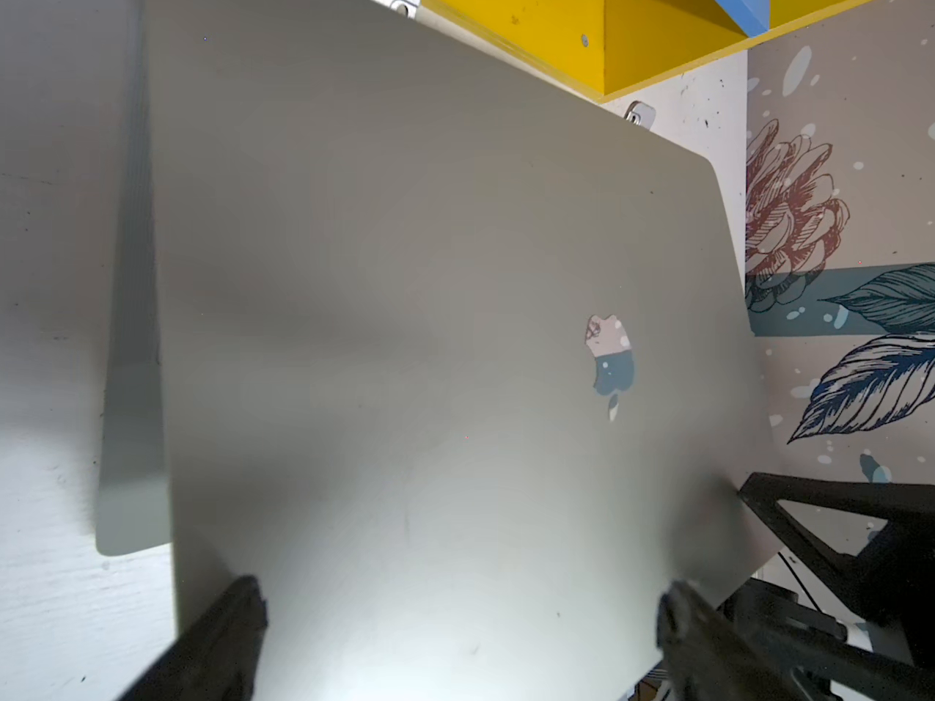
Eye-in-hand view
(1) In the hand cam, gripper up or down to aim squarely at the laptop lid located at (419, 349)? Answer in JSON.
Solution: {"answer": "up"}
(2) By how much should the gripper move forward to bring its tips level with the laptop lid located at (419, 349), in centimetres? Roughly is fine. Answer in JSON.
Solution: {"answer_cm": 6}
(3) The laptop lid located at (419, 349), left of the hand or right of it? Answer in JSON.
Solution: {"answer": "left"}
